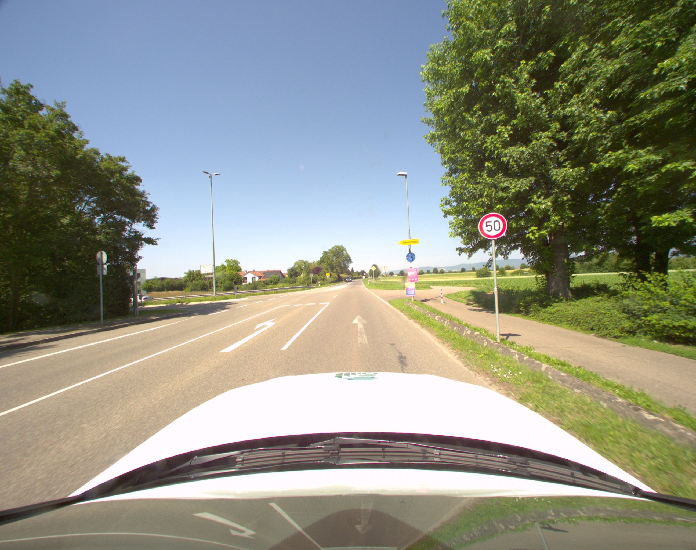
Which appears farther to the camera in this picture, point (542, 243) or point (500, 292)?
point (500, 292)

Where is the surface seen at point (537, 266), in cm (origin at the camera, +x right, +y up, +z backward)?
(803, 31, -1131)

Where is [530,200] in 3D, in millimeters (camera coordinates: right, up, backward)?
(6278, 2550, -9205)

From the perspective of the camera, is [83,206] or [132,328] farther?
[83,206]

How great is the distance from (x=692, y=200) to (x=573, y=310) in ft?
14.3

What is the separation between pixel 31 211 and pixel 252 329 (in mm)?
12581

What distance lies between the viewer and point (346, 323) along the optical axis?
8.43m

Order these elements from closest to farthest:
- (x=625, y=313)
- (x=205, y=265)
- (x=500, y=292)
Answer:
1. (x=625, y=313)
2. (x=500, y=292)
3. (x=205, y=265)

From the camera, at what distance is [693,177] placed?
6.16 m

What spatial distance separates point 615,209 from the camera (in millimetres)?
8506

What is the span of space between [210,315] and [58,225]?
7557 mm

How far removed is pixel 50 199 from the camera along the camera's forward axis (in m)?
11.7

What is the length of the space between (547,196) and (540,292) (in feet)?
13.7

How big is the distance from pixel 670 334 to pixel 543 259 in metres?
4.98

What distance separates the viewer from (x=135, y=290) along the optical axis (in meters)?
15.2

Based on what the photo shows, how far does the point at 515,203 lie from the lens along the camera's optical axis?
9.44m

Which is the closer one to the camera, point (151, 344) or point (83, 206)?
point (151, 344)

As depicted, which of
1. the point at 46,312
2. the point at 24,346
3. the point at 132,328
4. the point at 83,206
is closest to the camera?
the point at 24,346

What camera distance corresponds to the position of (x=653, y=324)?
6500mm

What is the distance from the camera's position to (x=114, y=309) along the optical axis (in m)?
15.0

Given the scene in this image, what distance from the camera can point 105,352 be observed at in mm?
6380

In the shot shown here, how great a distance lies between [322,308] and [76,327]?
34.5 feet

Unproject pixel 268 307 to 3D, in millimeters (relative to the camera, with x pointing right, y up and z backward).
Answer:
(-5041, -2017, -15641)
